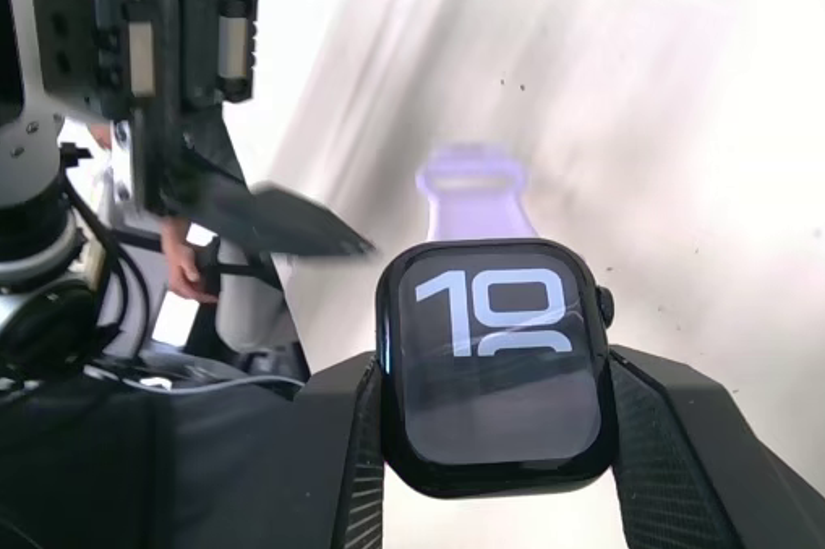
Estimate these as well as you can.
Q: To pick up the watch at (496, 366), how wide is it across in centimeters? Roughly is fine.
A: 3 centimetres
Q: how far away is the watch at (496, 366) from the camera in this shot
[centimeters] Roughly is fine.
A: 9 centimetres
